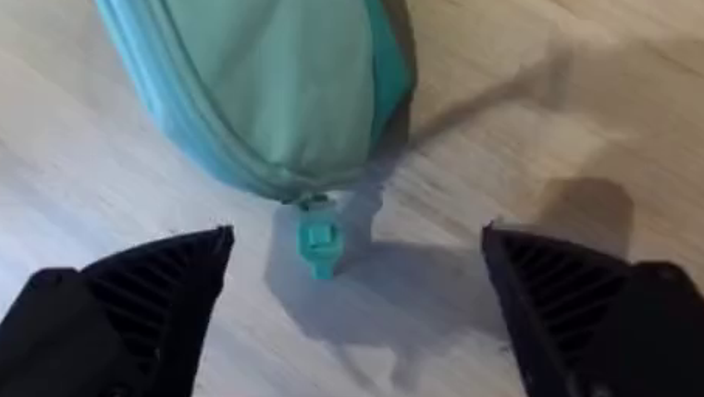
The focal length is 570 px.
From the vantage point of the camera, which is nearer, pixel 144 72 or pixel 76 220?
pixel 144 72

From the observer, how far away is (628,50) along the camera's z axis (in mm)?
191

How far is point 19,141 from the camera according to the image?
29.7 centimetres

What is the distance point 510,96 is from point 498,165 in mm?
26

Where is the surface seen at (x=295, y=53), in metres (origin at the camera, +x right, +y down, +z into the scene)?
(-0.017, -0.043, 0.168)

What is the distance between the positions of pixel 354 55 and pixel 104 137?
0.508 feet

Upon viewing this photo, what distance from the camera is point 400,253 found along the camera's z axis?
0.233 meters

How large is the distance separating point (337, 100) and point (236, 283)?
0.121 metres

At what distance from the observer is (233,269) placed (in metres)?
0.263

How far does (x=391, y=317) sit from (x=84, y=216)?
16.7cm

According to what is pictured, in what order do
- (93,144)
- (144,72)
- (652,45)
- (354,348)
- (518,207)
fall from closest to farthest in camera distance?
(144,72)
(652,45)
(518,207)
(354,348)
(93,144)

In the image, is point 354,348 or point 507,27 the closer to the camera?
point 507,27

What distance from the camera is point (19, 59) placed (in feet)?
0.943

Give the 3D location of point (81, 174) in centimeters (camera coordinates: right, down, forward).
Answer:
(-13.6, -1.2, 28.6)

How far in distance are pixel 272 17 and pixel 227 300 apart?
0.491ft

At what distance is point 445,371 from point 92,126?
20.2 centimetres

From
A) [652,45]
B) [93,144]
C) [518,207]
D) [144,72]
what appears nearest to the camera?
[144,72]

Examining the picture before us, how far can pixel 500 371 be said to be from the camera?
0.744 ft

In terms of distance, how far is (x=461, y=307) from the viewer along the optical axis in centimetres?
22.8

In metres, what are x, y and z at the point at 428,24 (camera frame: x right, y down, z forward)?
(0.029, -0.066, 0.213)

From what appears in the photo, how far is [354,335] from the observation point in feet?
0.811

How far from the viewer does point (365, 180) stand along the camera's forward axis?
9.16 inches
